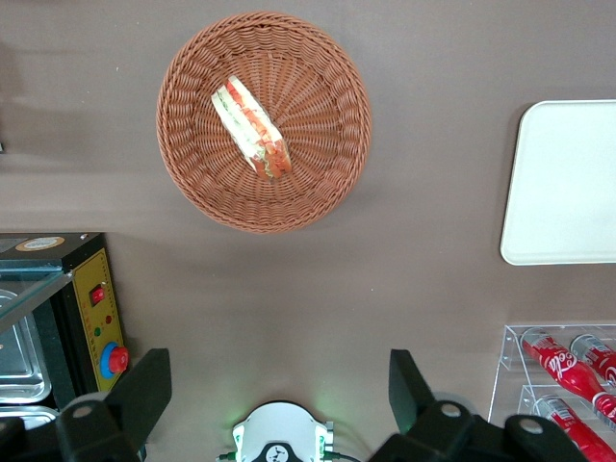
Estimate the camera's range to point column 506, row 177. 597 mm
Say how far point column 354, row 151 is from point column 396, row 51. 156 mm
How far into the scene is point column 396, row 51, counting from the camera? 533 mm
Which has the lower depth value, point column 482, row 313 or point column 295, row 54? point column 295, row 54
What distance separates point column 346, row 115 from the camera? 537 mm
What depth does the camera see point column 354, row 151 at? 535 mm
